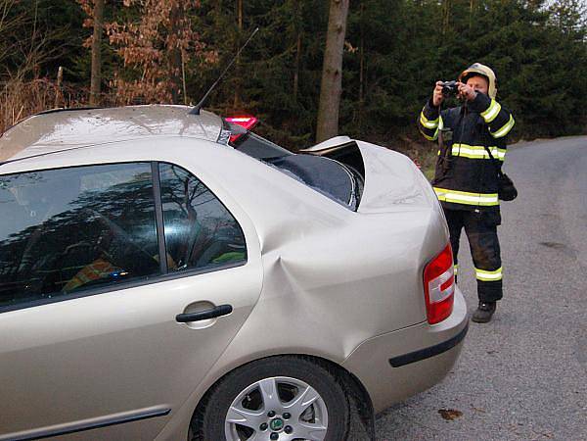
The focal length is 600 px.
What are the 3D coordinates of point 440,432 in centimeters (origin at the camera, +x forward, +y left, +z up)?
(301, -73, -106)

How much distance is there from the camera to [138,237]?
7.88 ft

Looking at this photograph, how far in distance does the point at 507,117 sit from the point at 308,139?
14.7 m

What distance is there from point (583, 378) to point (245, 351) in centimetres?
225

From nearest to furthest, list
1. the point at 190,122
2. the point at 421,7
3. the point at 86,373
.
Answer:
the point at 86,373
the point at 190,122
the point at 421,7

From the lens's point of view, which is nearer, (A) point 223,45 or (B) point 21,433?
(B) point 21,433

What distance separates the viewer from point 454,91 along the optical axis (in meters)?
4.23

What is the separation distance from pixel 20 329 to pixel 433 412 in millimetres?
2097

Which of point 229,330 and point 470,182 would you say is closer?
point 229,330

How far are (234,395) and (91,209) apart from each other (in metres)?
0.94

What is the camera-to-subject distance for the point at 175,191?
2438 mm

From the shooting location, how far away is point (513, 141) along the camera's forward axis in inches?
1243

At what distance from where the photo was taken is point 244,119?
3.87 metres

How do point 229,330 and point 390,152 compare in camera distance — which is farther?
point 390,152

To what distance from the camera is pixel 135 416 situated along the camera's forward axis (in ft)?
7.72

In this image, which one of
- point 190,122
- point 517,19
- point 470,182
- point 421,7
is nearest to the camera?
point 190,122

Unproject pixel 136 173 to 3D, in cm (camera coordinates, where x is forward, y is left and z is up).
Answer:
(245, 64, 19)

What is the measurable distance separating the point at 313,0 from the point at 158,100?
29.9 ft

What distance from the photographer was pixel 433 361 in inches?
103

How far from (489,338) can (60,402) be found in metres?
2.88

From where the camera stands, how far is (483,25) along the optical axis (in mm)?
34844

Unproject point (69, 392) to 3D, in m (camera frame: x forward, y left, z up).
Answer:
(2.29, 0.85, -0.65)

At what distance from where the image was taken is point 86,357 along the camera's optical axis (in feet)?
7.44
